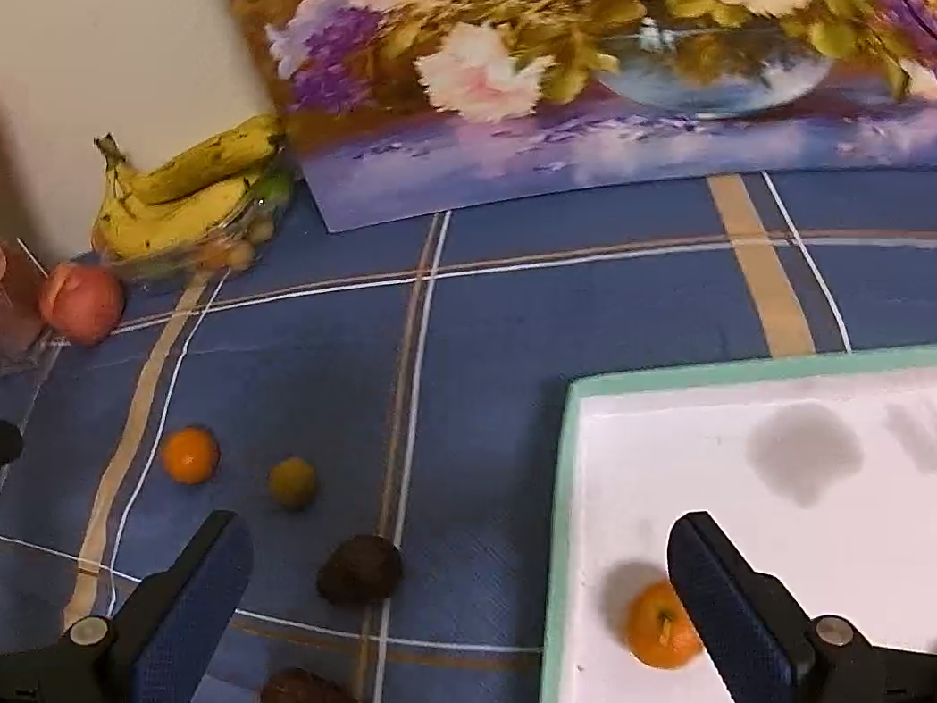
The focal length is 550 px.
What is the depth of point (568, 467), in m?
0.228
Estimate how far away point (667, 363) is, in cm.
26.4
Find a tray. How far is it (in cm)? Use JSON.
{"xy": [637, 481], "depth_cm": 23.6}
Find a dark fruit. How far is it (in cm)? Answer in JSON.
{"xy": [358, 570], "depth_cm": 22.8}
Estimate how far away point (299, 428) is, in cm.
31.5
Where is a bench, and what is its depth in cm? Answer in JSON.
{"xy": [477, 342], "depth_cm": 31.1}
